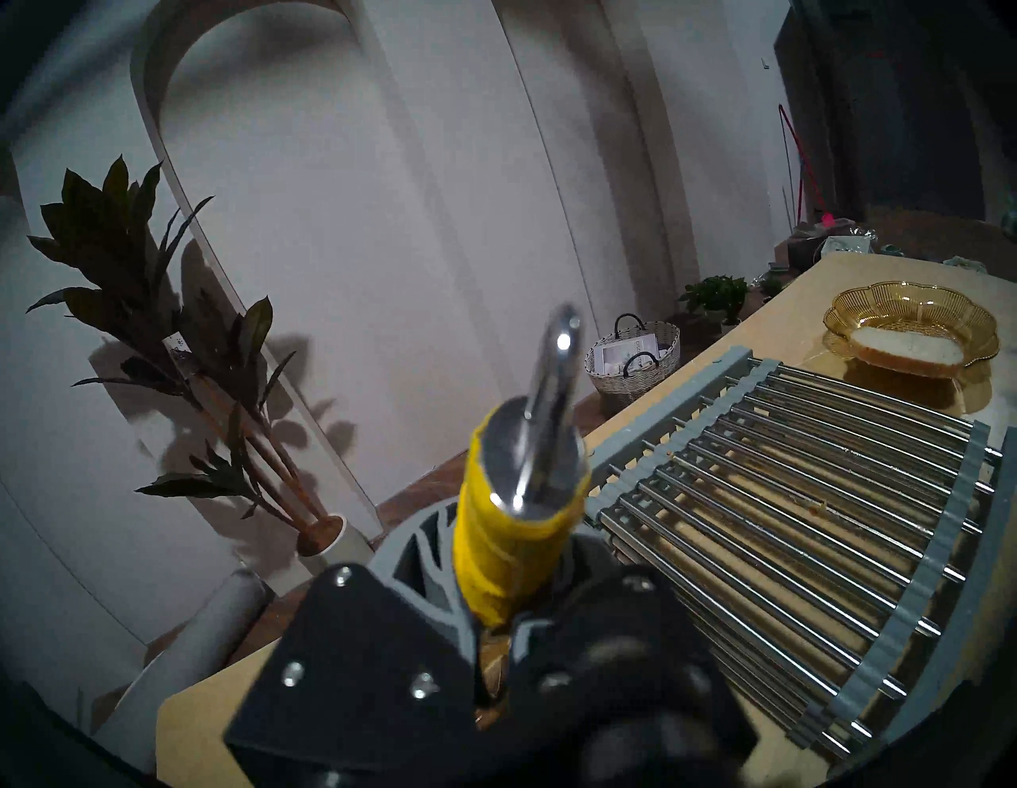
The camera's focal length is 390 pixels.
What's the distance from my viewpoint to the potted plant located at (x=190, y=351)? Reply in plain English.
Somewhere near 1009 mm.
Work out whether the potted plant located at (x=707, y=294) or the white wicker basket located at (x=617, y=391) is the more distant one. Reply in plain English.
It's the potted plant.
